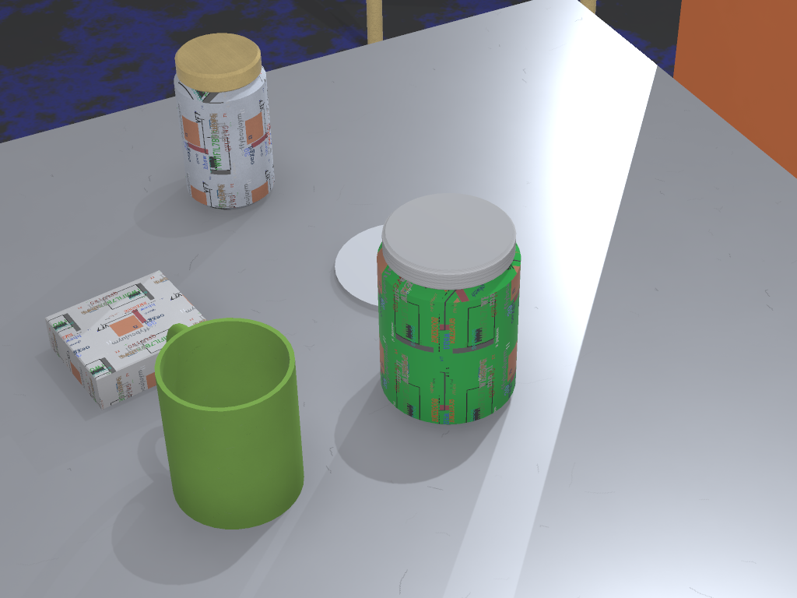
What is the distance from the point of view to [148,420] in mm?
991

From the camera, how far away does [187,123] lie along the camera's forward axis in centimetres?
111.9

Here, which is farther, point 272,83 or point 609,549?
point 272,83

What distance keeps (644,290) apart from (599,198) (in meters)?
0.111

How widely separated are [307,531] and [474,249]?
19.2 centimetres

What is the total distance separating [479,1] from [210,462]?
223.8 cm

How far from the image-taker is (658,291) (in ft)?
3.548

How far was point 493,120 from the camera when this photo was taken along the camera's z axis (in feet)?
4.105

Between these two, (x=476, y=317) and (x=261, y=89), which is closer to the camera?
(x=476, y=317)

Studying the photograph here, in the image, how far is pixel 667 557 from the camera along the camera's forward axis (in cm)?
89.7

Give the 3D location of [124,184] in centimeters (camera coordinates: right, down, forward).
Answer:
(-20.8, -8.7, 119.0)

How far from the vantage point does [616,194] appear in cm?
117.1

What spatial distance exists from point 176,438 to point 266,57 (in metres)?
2.043

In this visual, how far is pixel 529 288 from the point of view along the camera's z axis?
1.086 metres

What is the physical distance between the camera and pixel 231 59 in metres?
1.102

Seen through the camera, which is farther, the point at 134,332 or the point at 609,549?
the point at 134,332

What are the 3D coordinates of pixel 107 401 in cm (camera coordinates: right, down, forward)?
(-18.6, 6.5, 99.6)
